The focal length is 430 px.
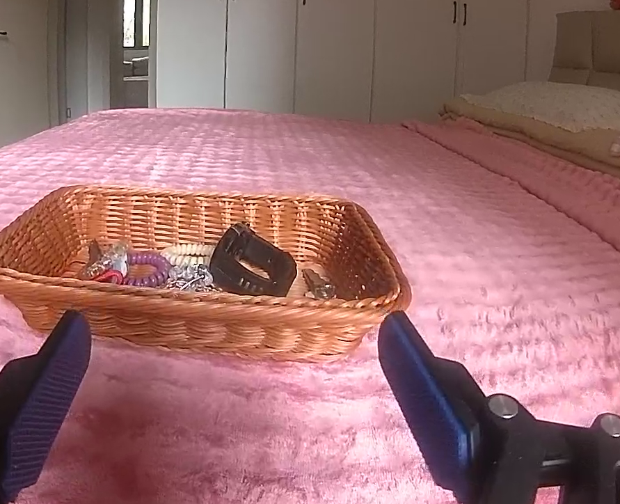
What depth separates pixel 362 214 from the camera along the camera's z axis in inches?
14.66

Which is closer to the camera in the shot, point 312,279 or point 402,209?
point 312,279

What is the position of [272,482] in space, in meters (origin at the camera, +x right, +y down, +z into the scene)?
(-0.014, 0.114, 0.190)

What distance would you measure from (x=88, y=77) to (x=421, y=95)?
300.5cm

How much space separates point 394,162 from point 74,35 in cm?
370.3

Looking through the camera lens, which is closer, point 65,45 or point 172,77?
point 172,77

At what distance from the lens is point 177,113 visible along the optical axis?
1.30 m

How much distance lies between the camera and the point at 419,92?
84.04 inches

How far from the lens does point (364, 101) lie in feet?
6.99

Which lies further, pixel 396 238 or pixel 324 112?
pixel 324 112

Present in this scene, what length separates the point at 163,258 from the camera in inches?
13.09

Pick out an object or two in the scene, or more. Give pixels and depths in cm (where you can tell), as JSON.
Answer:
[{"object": "pink bedspread", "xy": [241, 489], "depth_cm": 18.3}, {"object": "cream coil band", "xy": [187, 253]}, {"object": "black watch band", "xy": [252, 271]}, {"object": "purple coil band", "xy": [146, 271]}, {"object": "wicker basket", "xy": [170, 326], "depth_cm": 25.4}]

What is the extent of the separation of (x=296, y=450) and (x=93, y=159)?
0.66m

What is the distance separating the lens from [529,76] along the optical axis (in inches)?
83.39

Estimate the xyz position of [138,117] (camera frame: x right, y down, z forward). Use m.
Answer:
(-0.513, -0.407, 1.183)

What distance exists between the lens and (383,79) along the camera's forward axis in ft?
6.84

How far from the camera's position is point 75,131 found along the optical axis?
0.95m

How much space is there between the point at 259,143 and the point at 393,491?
2.722ft
